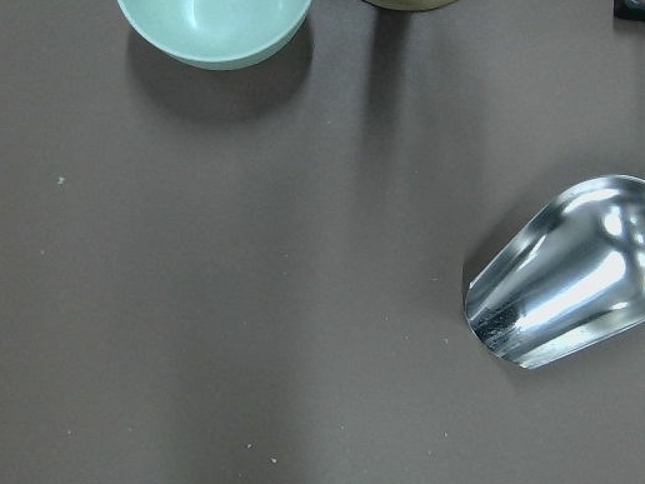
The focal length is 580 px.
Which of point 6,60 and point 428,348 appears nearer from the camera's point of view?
point 428,348

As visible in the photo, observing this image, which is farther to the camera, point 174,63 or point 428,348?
point 174,63

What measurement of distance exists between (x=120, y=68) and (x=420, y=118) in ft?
0.729

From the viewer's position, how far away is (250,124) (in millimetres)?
420

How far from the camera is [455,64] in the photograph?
421 millimetres

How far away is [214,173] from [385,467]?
0.236 m

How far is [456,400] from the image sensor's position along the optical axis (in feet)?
1.294

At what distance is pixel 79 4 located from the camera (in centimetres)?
43.3

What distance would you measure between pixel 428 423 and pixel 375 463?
1.76 inches

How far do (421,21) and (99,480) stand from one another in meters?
0.395

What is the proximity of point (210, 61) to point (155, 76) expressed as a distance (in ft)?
0.250

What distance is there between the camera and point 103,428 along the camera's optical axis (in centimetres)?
39.8

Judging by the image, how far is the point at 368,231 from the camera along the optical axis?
409 mm

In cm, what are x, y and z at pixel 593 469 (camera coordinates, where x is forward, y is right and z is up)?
(38.7, 18.4, -15.4)

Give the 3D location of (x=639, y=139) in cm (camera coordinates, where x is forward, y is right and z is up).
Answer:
(41.1, 22.9, 7.4)

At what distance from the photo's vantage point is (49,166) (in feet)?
1.376

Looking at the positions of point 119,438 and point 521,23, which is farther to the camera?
point 521,23

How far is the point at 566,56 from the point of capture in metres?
0.420

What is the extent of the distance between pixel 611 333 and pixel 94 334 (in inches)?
13.64

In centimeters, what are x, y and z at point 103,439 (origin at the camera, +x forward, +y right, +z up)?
(39.8, -14.9, -13.4)

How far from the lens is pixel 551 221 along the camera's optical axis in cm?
37.5
